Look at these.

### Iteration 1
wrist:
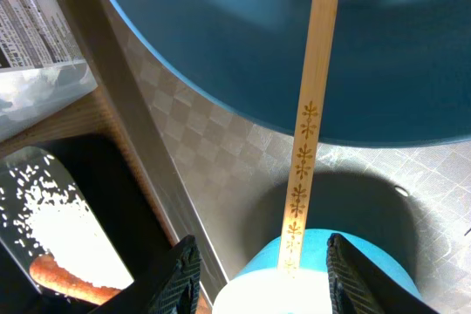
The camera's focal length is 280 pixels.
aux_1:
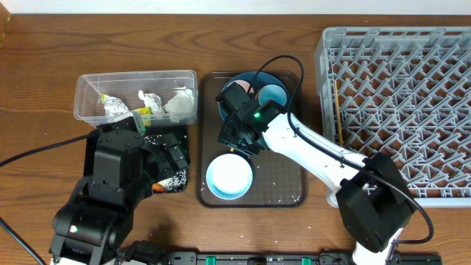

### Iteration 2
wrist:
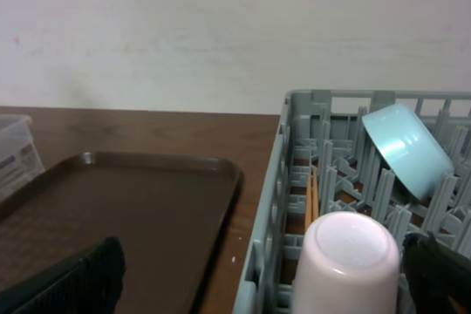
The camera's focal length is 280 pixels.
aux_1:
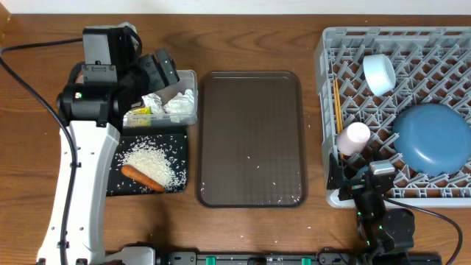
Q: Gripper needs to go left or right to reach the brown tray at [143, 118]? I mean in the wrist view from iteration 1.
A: left
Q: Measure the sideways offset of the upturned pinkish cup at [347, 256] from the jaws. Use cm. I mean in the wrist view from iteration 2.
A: right by 5.3cm
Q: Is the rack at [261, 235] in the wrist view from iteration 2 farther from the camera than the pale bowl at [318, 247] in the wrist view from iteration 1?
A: yes
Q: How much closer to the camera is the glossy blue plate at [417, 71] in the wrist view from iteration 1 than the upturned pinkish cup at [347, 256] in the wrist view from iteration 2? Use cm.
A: 6.5cm
